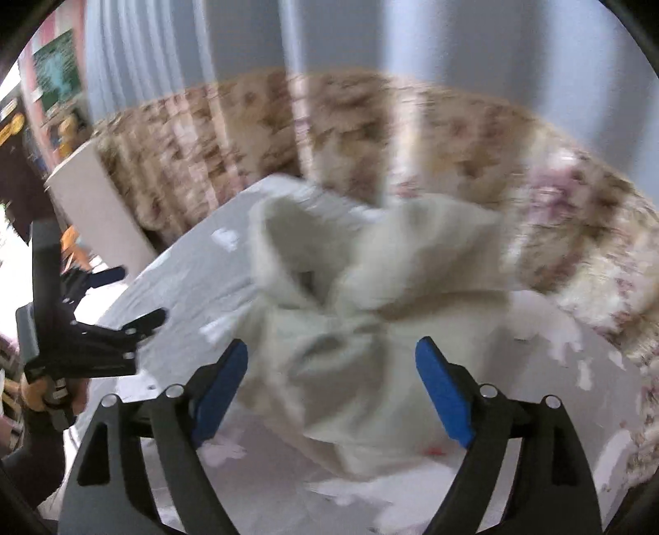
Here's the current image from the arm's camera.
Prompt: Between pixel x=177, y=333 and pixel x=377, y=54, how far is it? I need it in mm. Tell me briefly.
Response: Looks like 587 millimetres.

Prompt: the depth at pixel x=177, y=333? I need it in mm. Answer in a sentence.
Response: The camera is 356 millimetres from pixel x=177, y=333.

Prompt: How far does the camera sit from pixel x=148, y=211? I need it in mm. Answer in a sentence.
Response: Pixel x=148, y=211 sits about 1253 millimetres away.

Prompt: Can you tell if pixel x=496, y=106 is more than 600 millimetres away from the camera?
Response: Nope

